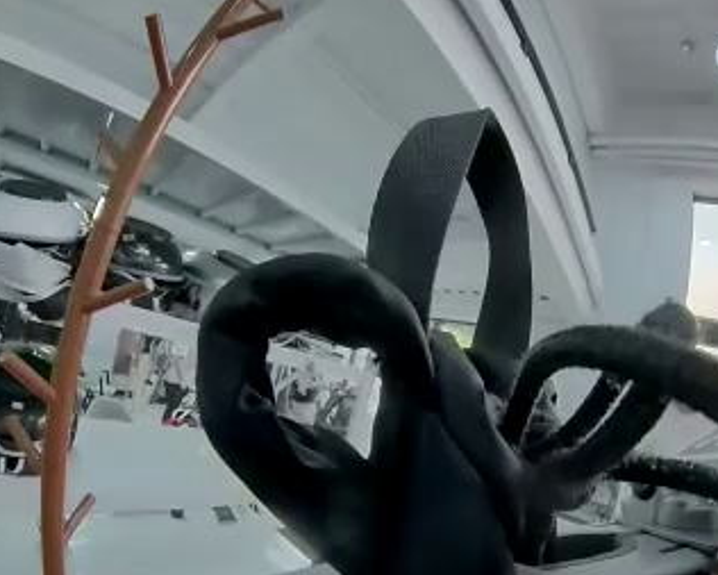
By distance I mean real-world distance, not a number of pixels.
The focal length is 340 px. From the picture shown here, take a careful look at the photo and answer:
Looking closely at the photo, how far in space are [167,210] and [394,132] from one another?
141.9 cm

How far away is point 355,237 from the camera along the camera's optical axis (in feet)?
3.97

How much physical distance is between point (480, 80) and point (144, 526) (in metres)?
2.42

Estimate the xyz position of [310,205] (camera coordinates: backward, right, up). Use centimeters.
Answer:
(-108.5, -14.8, 24.8)

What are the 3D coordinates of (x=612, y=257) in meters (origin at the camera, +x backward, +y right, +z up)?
(-3.603, 3.019, 0.540)

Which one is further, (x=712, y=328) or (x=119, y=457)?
(x=712, y=328)

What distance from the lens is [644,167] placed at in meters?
3.64

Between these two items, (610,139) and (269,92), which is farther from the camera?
(610,139)

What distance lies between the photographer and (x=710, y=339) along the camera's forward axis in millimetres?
2832

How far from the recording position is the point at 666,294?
10.303 feet

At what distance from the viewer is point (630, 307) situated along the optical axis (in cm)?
333.2

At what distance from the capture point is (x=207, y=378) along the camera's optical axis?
0.269 feet

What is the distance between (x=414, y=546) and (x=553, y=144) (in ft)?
7.92

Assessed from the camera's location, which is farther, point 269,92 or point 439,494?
point 269,92

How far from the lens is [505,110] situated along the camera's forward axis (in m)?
1.71

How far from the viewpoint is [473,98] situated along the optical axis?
5.006ft

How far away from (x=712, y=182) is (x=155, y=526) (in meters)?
6.07
